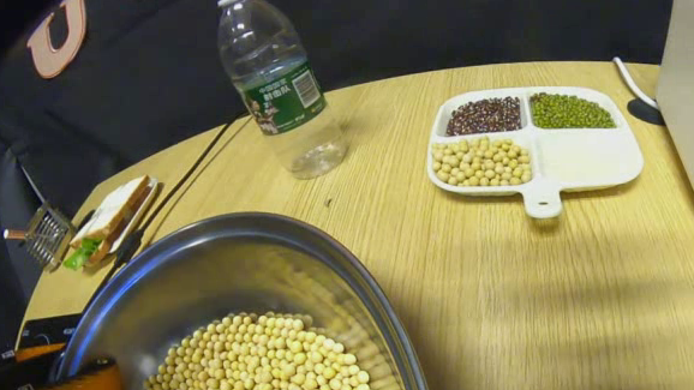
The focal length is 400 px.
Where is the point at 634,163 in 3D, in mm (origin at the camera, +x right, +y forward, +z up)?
(191, 215, 37)

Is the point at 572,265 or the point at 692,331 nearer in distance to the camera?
the point at 692,331

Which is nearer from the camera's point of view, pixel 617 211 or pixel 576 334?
pixel 576 334

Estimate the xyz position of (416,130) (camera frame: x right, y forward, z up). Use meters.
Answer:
(0.062, 0.369, 0.072)

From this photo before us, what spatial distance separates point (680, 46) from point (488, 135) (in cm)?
18.4

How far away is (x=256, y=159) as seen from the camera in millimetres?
458

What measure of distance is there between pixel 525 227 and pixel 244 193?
28.3cm

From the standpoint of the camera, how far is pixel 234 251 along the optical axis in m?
0.201

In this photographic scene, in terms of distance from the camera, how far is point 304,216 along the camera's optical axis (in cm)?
32.1

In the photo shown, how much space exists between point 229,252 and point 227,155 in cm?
33.6

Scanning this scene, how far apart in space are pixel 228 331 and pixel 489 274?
0.168 meters

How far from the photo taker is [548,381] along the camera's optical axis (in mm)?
141

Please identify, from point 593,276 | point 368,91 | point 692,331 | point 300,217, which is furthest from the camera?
point 368,91

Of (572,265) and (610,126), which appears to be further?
(610,126)

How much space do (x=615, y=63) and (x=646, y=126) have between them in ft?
0.600

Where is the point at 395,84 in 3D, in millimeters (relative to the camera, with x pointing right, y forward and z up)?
(52, 494, 166)

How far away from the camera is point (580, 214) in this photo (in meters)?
0.214

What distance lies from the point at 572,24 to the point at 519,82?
0.538 feet

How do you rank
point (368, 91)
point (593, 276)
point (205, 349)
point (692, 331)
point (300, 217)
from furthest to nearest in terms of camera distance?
point (368, 91)
point (300, 217)
point (205, 349)
point (593, 276)
point (692, 331)

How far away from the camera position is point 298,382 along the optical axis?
182 millimetres

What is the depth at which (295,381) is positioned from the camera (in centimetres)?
18.3

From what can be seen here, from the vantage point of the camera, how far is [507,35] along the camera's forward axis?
0.468 meters

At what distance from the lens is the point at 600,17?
399 millimetres
